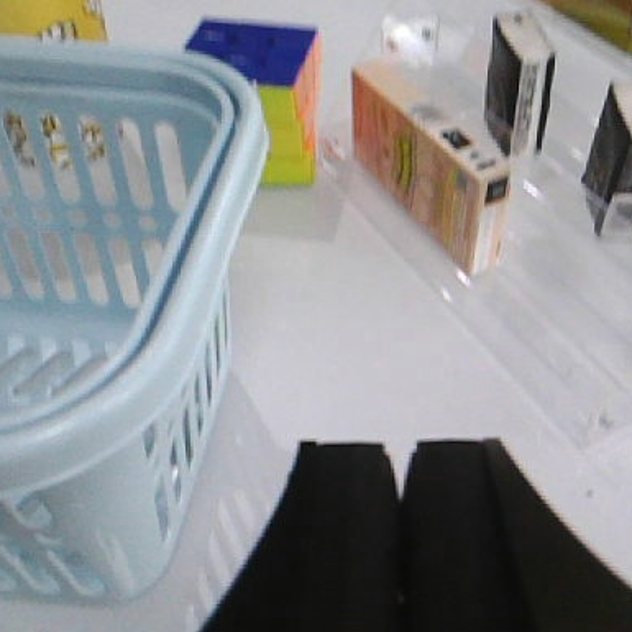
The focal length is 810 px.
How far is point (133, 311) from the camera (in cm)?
47.7
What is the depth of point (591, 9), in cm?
47.1
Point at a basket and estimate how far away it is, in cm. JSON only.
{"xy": [59, 191], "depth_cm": 42.2}
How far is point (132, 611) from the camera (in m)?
0.378
